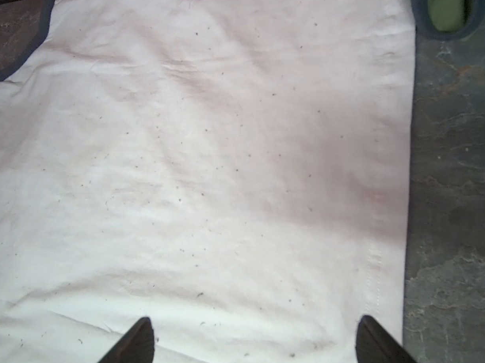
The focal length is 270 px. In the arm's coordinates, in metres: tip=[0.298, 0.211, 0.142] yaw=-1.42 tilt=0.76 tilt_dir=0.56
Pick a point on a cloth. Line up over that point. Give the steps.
Cloth: at (175, 176)
Where the gripper would land: (305, 283)
Error right in the image ~ -0.125 m
Error up in the image ~ 0.091 m
Image right, in the arm's axes = (cos(yaw), sin(yaw)) = (cos(-1.42), sin(-1.42)) = (0.150, -0.989)
Image up, in the arm's axes = (-sin(yaw), cos(yaw)) = (0.989, 0.150)
Move = error right * image right + error up * image up = -0.125 * (0.150, -0.989) + 0.091 * (0.989, 0.150) = (0.071, 0.137) m
Target = tip + move = (0.298, 0.211) + (0.071, 0.137) = (0.369, 0.348) m
Length of the move = sqrt(0.071**2 + 0.137**2) = 0.154 m
Already lined up (within 0.02 m)? 0.154 >= 0.02, so no
